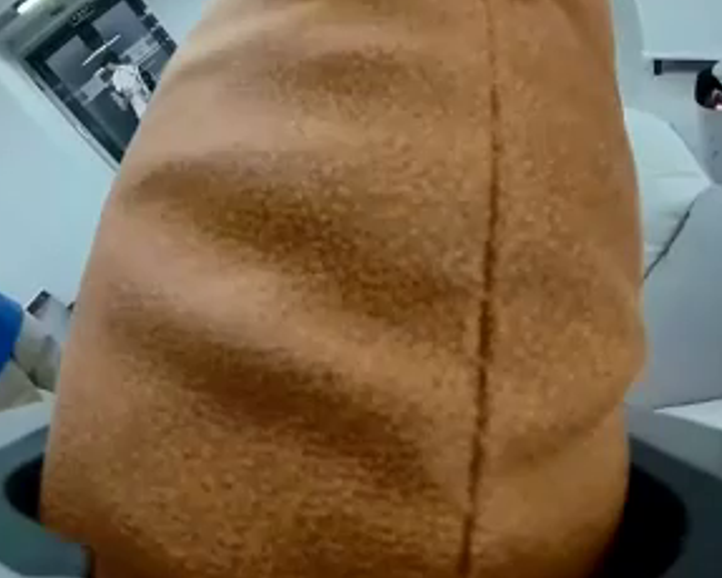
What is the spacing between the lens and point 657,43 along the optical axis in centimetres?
106.1

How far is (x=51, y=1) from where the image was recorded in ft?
8.554

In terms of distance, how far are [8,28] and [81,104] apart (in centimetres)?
131.6

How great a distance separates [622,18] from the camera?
1.546 metres

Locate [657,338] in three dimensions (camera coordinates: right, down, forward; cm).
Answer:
(40.8, 8.3, 46.4)

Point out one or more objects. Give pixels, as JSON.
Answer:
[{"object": "fabric", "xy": [368, 285]}]

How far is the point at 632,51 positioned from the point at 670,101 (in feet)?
1.628

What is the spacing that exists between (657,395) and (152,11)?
222.94 inches

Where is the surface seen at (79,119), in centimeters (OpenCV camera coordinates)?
(-356.5, -200.8, 372.4)

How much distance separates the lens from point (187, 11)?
3800mm

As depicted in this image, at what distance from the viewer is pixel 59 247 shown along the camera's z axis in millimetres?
2792

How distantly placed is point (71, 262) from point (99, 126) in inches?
86.87

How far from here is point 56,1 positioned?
105.28 inches

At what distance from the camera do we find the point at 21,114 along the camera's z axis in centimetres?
222.4

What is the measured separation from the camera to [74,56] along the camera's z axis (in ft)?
11.113
